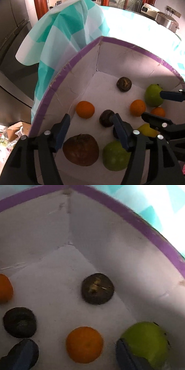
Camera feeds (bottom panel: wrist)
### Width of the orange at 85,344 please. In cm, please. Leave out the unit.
4.1

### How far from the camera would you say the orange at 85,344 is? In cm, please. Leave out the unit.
16.6

